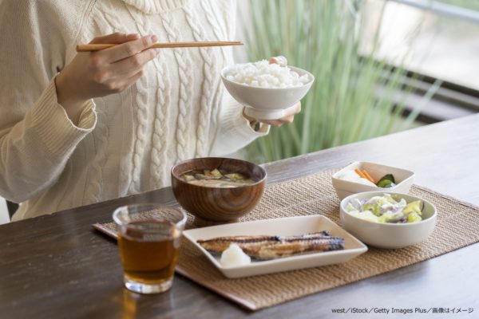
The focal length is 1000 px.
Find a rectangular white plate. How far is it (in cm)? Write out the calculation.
Pixel: (279, 230)
Endpoints: (189, 240), (365, 245)
Apparent size = √((365 - 189)² + (245 - 240)²) = 176 px
Actual size ≈ 20.8 cm
Distance = focal length · actual size / apparent size = 1000 · 20.8 / 176 = 118.2 cm
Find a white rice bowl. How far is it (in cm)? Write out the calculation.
Pixel: (266, 75)
Endpoints: (226, 72), (310, 80)
Apparent size = √((310 - 226)² + (80 - 72)²) = 84 px
Actual size ≈ 11.4 cm
Distance = focal length · actual size / apparent size = 1000 · 11.4 / 84 = 135.7 cm
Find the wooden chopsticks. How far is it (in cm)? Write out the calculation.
Pixel: (158, 45)
Endpoints: (77, 47), (241, 42)
Apparent size = √((241 - 77)² + (47 - 42)²) = 164 px
Actual size ≈ 20.2 cm
Distance = focal length · actual size / apparent size = 1000 · 20.2 / 164 = 123.2 cm
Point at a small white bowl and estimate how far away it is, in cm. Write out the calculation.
Pixel: (389, 229)
Endpoints: (341, 222), (433, 227)
Apparent size = √((433 - 341)² + (227 - 222)²) = 92 px
Actual size ≈ 10.9 cm
Distance = focal length · actual size / apparent size = 1000 · 10.9 / 92 = 118.5 cm
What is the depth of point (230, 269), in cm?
109.9
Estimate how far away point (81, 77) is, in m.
1.26
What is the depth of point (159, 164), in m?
1.50
